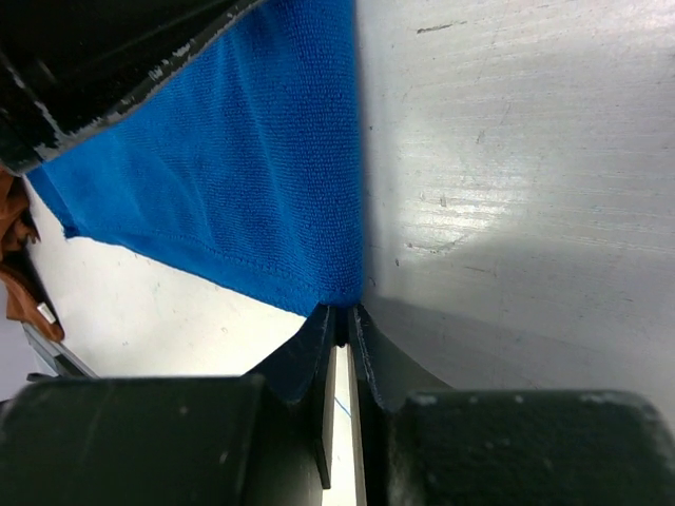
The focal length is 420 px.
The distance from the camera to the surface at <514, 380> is 0.118 m.
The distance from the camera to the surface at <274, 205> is 0.152 m.
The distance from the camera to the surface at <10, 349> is 0.655 m.
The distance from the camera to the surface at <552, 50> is 0.088 m.
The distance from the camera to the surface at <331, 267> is 0.137 m.
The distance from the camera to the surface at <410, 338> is 0.139 m.
